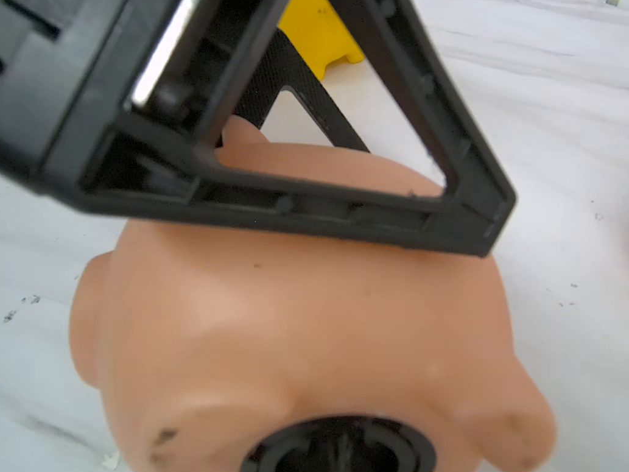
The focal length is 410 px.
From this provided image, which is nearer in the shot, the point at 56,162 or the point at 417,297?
the point at 56,162

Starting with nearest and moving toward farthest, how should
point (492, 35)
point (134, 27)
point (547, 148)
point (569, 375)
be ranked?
1. point (134, 27)
2. point (569, 375)
3. point (547, 148)
4. point (492, 35)

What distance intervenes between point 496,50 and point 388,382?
13.42 inches

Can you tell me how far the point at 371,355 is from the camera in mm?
78

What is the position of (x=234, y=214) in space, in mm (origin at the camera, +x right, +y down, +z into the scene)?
(-14, -4, 71)

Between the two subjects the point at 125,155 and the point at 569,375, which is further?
the point at 569,375

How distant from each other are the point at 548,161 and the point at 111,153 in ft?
0.849

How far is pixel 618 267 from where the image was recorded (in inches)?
7.83

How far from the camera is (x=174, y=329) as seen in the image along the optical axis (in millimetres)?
81

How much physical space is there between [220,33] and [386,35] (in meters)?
0.029

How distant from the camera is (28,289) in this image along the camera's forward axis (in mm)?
202

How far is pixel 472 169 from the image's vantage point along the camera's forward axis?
0.081 m

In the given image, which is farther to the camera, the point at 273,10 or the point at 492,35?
the point at 492,35

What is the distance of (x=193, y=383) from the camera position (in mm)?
77

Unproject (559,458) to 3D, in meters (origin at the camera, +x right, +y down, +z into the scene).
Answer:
(0.090, 0.076, 0.149)

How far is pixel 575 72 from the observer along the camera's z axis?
31.2cm

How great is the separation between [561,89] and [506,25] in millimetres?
102

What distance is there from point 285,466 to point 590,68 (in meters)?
0.364

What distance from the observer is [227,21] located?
0.221 feet

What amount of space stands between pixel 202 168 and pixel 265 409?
0.138ft

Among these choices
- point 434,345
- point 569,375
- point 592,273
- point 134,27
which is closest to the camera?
point 134,27

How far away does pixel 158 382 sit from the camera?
0.080 m

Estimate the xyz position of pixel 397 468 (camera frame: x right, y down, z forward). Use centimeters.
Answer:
(1.8, 4.7, 8.9)
